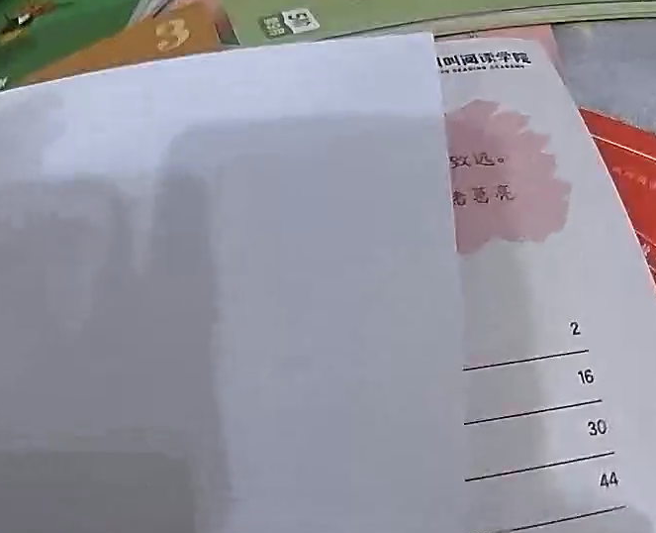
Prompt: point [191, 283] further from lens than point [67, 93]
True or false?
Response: false

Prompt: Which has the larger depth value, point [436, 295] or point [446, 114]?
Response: point [446, 114]

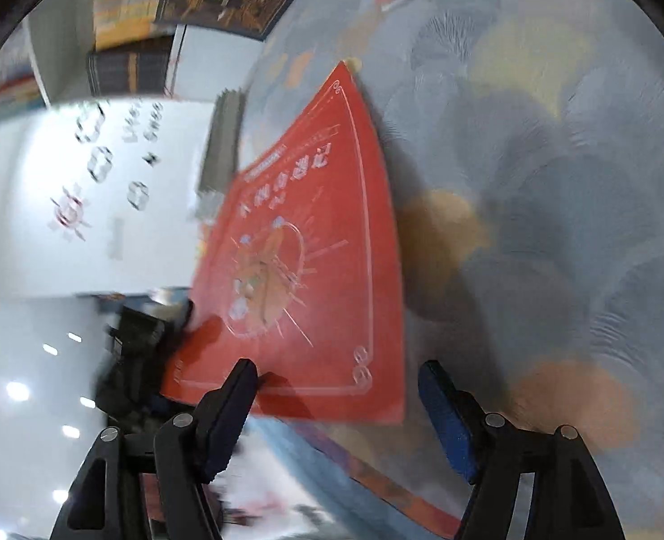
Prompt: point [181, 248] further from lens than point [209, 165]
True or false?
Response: true

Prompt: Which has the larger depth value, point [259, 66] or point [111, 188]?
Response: point [111, 188]

